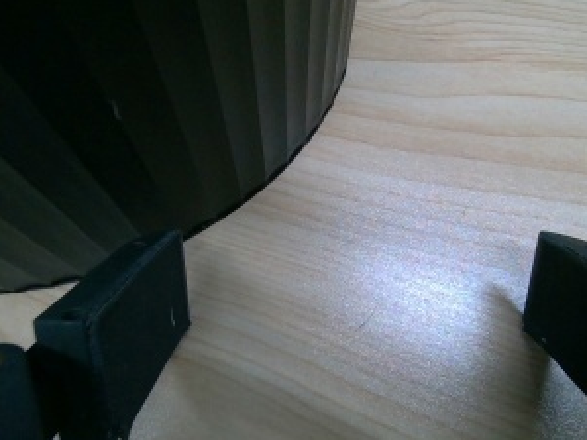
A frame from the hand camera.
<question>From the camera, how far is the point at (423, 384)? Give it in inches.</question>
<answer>The depth is 3.6 in.</answer>
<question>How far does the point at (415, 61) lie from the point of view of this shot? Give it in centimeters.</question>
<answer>The point at (415, 61) sits about 14.1 cm away.</answer>
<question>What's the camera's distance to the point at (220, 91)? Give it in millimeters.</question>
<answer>Looks like 81 mm.</answer>
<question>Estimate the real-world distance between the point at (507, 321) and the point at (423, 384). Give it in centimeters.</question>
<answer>Estimated: 2.6 cm.</answer>
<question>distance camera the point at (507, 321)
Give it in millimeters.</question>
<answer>Somewhere near 97 mm.</answer>
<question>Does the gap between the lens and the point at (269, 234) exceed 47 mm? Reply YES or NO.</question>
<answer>YES</answer>
